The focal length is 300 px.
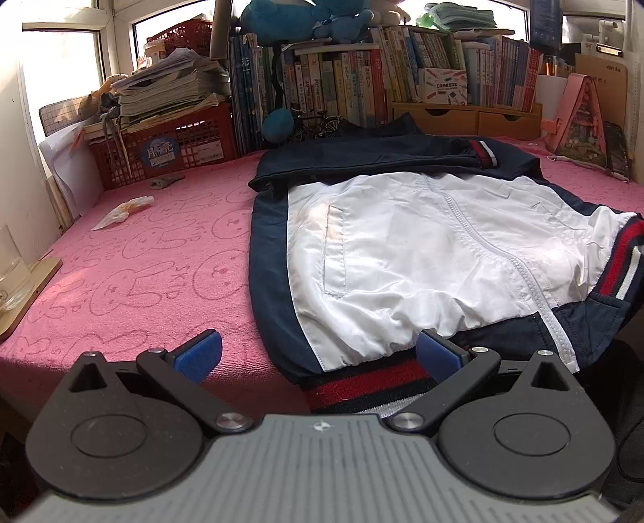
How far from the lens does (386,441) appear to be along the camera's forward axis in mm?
53

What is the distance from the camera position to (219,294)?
0.245 meters

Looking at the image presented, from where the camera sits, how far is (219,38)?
18.99 inches

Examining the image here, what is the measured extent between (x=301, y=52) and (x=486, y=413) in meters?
0.713

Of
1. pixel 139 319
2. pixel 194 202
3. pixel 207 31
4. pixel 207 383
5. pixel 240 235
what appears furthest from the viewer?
pixel 207 31

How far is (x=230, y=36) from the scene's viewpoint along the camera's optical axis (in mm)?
495

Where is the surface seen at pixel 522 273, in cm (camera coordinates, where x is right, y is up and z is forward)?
(15.9, -1.1, 19.9)

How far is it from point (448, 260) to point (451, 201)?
11.5 centimetres

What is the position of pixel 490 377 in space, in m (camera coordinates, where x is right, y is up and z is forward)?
(0.052, -0.036, 0.077)

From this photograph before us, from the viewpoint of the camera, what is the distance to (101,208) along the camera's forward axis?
509 millimetres

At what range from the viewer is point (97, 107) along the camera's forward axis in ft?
1.769

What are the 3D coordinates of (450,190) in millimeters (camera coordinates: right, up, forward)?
(171, 92, 366)

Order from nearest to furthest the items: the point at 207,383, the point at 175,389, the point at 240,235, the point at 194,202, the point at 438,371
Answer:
the point at 175,389 < the point at 438,371 < the point at 207,383 < the point at 240,235 < the point at 194,202

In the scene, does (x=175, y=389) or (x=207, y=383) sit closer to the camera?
(x=175, y=389)

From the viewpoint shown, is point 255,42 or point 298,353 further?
point 255,42

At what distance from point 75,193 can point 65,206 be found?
0.042 m

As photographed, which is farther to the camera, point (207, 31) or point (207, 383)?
point (207, 31)

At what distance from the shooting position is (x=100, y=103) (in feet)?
1.750

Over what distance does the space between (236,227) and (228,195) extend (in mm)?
118

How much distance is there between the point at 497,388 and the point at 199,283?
0.813 feet

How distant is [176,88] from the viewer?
0.485 metres

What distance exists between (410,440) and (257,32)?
72.8 centimetres

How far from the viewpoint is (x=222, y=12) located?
45.4 cm
